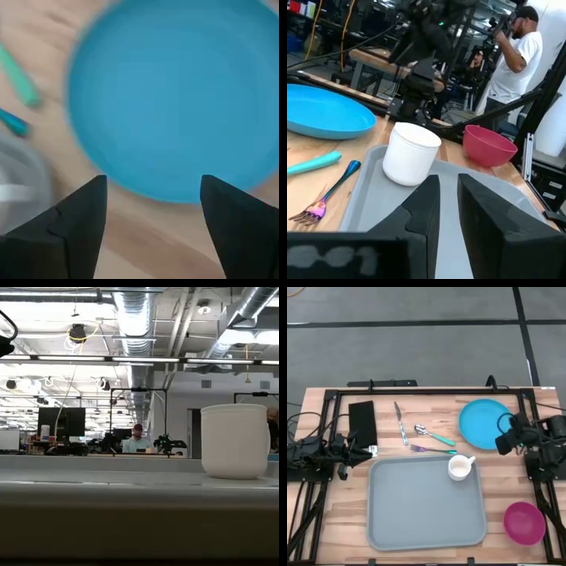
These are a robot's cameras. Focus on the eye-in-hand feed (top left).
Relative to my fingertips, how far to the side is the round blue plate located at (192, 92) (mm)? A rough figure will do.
65 millimeters to the right
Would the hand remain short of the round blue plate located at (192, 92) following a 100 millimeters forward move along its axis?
yes
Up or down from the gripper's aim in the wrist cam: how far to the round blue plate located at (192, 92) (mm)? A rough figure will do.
3 millimeters up
